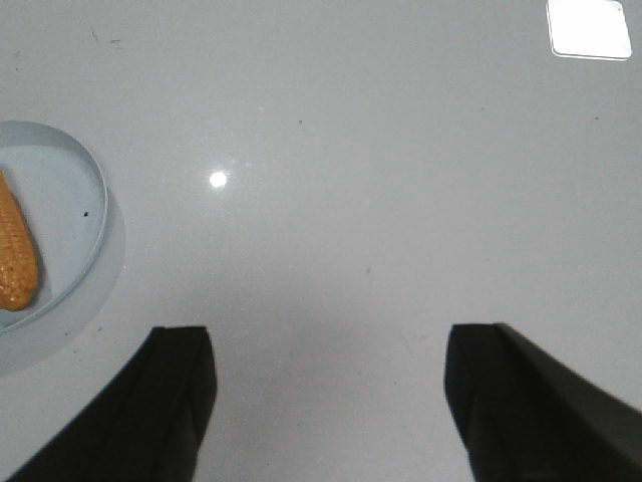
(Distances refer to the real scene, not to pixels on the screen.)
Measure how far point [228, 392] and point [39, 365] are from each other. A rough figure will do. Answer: 13 centimetres
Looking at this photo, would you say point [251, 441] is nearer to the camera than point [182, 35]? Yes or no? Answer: yes
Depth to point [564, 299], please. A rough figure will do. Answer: 37 centimetres
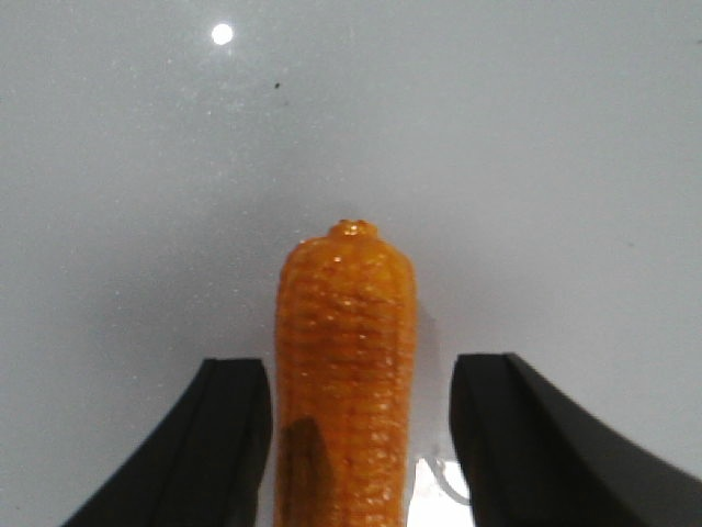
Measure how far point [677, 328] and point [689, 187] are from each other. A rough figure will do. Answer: 5 centimetres
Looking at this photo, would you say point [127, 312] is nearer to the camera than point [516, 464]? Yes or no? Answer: no
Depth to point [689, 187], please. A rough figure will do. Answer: 20 centimetres
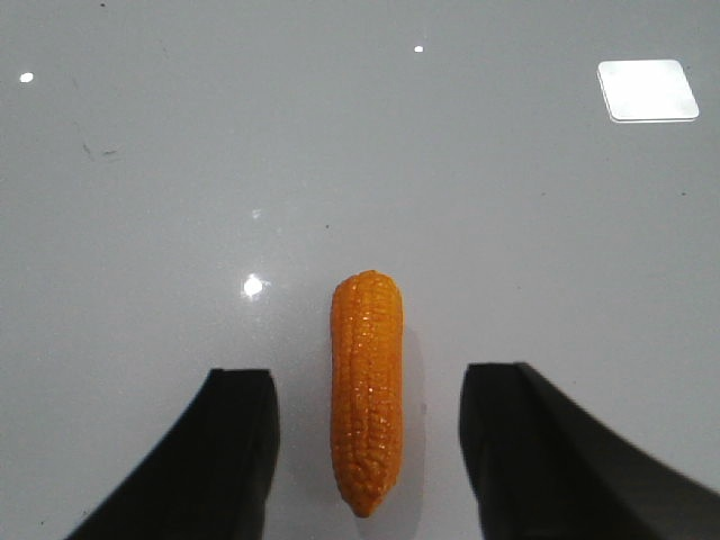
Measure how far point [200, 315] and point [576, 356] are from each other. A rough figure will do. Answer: 24 centimetres
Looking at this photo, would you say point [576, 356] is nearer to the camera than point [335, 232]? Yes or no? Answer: yes
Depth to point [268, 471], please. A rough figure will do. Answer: 10 centimetres
